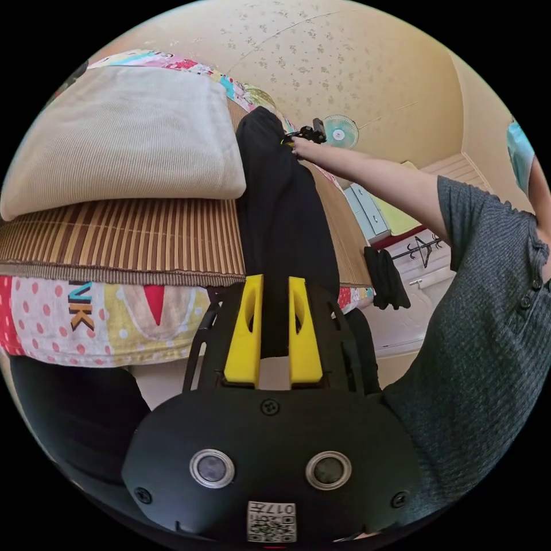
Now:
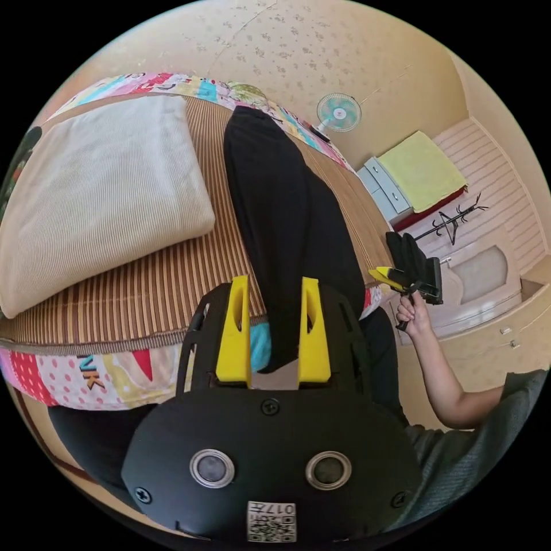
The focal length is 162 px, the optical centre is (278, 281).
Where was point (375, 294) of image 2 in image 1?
[353, 295]
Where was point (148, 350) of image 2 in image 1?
[163, 287]
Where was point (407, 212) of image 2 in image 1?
[385, 234]
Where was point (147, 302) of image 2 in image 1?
[171, 240]
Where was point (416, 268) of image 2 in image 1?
[389, 281]
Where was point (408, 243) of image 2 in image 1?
[384, 258]
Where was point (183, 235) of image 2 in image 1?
[218, 192]
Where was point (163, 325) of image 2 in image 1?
[185, 265]
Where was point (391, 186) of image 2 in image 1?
[372, 209]
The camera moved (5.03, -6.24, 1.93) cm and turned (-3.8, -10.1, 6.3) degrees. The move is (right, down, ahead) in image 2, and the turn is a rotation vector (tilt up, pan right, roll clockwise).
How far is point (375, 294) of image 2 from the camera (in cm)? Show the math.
Match in image 1: (353, 295)
Lens distortion: too large to triangulate
Estimated depth ≈ 45.9 cm
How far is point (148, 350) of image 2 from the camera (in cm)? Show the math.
Match in image 1: (163, 287)
Lens distortion: too large to triangulate
Estimated depth ≈ 12.2 cm
